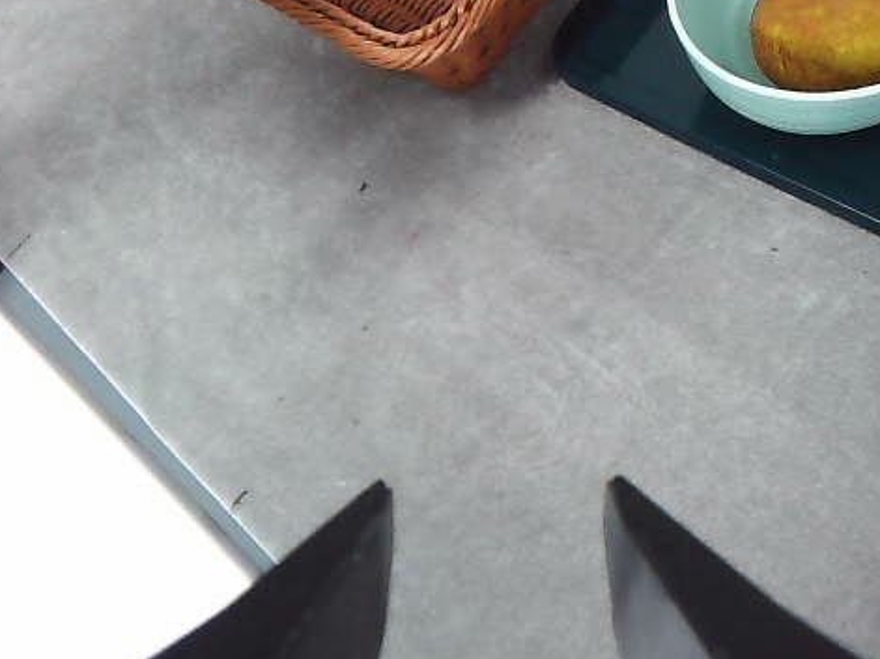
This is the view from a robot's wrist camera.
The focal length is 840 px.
The horizontal and vertical correction to target the bowl seen at (707, 27) is 3.5 in right and 2.1 in up.
Relative to the gripper, the round orange-brown fruit seen at (845, 19) is on the right.
The gripper-frame vertical offset from the gripper line to the round orange-brown fruit seen at (845, 19) comes out to 2.3 in up.
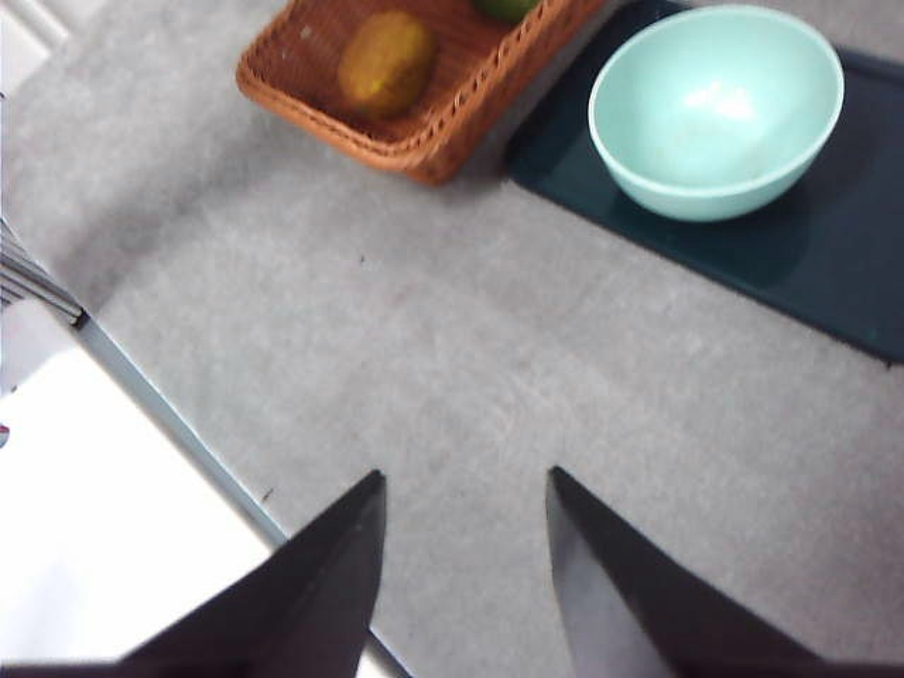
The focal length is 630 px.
The horizontal and vertical correction to target the golden fruit seen at (384, 62) is 2.0 in left and 3.5 in up.
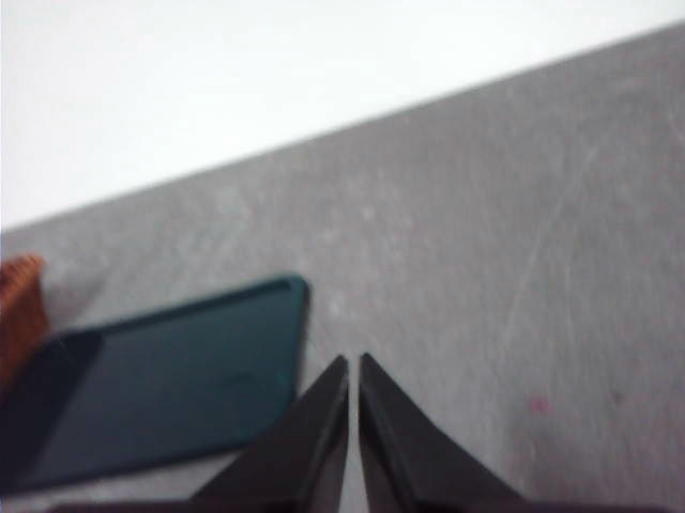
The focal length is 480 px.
The horizontal and vertical correction to target the black tray seen at (160, 385) is 5.5 in left and 5.7 in down.
